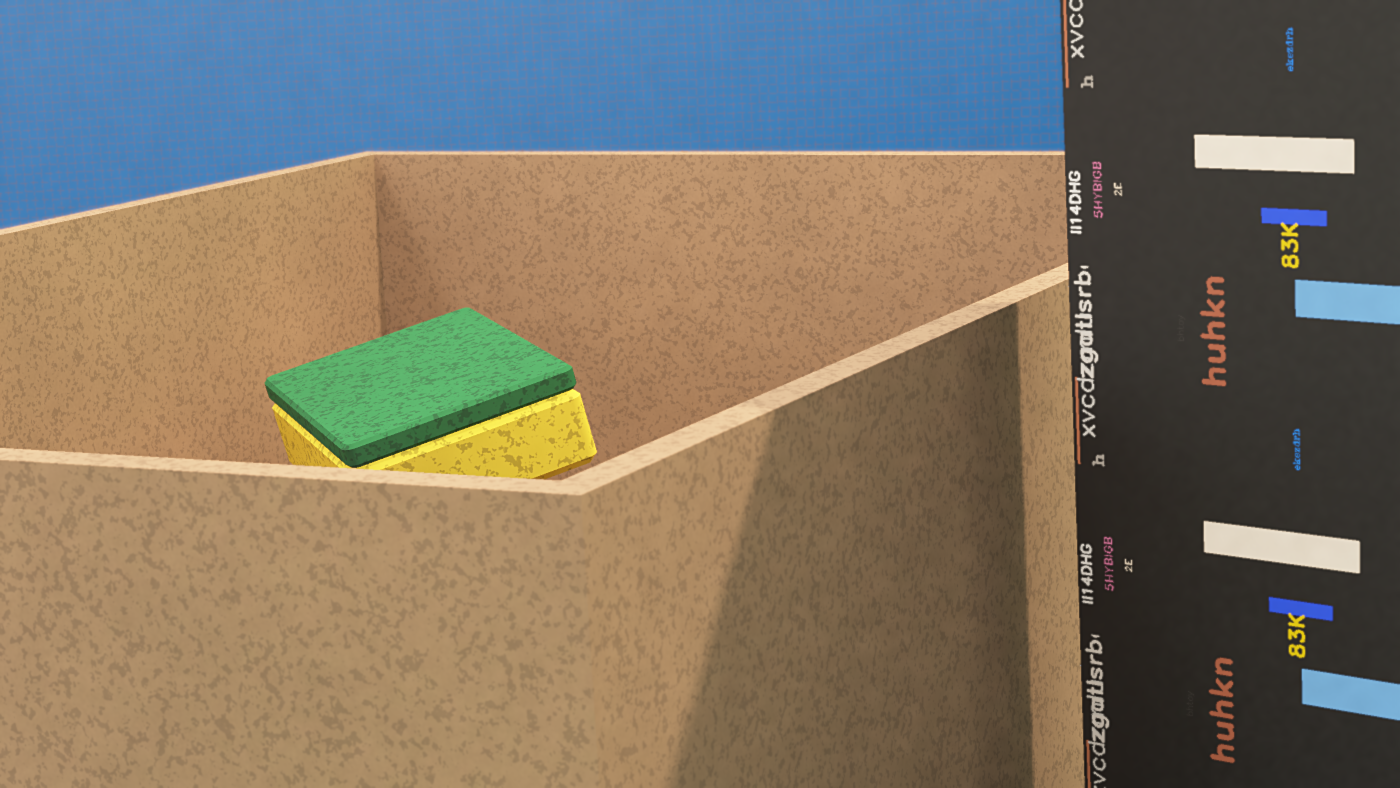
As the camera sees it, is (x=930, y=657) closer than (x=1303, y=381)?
No

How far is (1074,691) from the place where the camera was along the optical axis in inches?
23.26

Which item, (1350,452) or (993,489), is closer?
(1350,452)

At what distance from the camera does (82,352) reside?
0.772 meters

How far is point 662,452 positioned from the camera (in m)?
0.438

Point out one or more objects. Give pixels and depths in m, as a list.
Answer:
- sponge (436, 404): 0.713 m

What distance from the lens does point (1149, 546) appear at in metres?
0.509

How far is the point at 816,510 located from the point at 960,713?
2.95 inches

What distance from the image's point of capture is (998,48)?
387.9 cm

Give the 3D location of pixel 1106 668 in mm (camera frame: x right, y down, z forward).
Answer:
(71, 48, 519)

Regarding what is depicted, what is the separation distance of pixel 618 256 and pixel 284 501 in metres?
0.425

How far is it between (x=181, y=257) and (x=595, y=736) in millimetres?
417

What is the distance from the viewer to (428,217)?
2.897ft

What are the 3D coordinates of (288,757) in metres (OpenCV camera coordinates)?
(-0.061, 0.054, 0.444)

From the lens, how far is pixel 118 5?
3929mm

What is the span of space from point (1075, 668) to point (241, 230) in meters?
0.329

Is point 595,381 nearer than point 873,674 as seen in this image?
No

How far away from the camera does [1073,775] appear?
592 mm
